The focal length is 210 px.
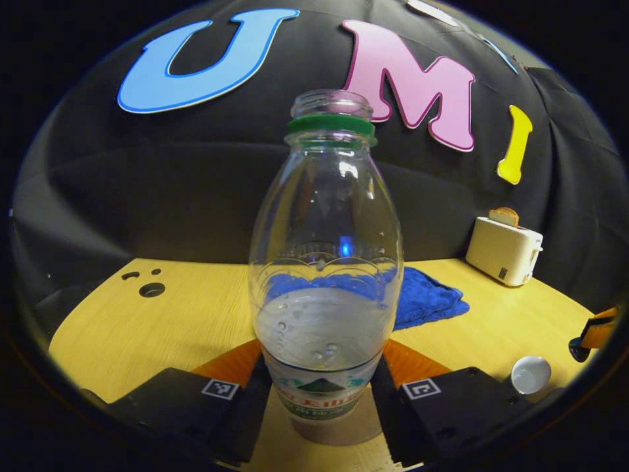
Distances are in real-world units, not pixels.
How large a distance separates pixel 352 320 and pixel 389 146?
0.36m

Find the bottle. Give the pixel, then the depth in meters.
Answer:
(325, 263), 0.068 meters

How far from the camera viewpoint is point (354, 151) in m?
0.07

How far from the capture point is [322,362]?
0.225ft

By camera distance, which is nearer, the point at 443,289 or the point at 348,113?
the point at 348,113

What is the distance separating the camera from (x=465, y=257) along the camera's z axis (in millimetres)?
549

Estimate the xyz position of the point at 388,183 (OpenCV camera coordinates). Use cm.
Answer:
(13.9, -11.3, 36.4)

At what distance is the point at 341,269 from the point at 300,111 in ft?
0.24

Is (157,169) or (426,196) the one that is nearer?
(157,169)

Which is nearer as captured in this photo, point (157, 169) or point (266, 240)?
point (266, 240)

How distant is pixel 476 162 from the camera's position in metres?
0.38

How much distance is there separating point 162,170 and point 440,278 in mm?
624

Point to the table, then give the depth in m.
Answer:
[184, 314], 0.256 m

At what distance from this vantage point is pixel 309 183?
69 mm

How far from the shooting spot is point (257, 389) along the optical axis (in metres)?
0.07

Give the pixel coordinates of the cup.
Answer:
(530, 374)

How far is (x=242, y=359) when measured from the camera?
91mm

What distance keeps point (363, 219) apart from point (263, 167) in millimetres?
283

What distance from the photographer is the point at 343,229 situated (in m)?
0.07

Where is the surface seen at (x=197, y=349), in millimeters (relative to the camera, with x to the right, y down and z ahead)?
(-151, 166, 198)
